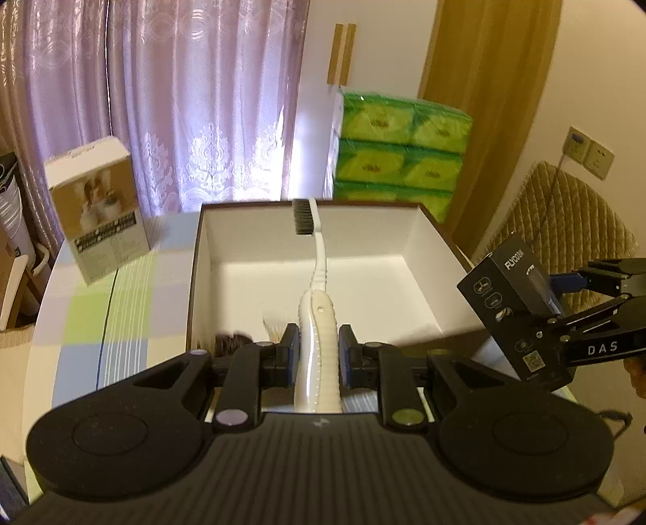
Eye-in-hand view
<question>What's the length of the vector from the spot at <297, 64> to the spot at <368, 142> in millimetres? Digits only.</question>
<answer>871</answer>
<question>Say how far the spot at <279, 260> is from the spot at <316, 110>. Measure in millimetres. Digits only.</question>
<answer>976</answer>
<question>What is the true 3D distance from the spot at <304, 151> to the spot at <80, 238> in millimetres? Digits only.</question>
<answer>1160</answer>
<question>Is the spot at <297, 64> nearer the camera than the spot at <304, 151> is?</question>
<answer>yes</answer>
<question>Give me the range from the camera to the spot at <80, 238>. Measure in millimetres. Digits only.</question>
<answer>331</answer>
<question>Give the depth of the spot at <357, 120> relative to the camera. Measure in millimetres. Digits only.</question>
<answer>478</answer>
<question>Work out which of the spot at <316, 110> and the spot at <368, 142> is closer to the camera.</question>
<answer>spot at <368, 142></answer>
